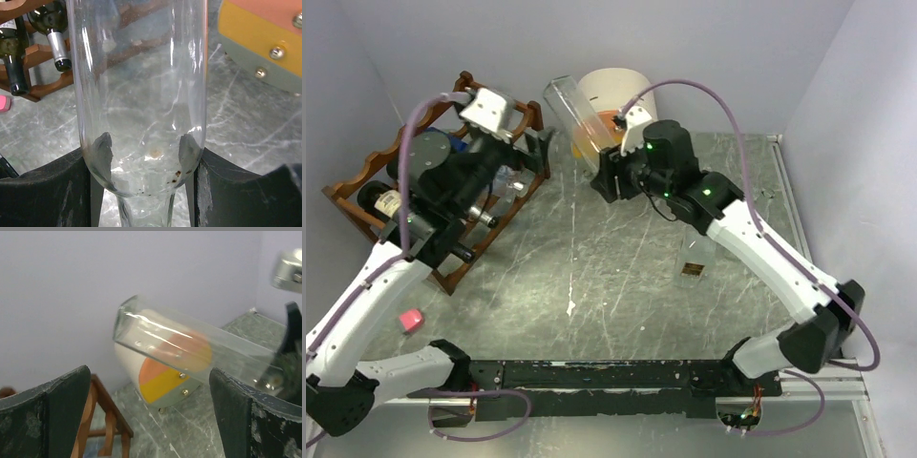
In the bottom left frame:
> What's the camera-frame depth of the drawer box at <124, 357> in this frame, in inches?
22.0 in or so.
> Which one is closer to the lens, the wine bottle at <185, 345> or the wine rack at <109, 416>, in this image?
the wine bottle
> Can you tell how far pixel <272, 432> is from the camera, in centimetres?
The camera is 6.8 cm from pixel <272, 432>.
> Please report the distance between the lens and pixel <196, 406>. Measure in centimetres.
60.9 cm.
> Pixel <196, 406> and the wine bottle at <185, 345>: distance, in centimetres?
Roughly 43.8 cm.
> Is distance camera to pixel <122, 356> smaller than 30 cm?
No
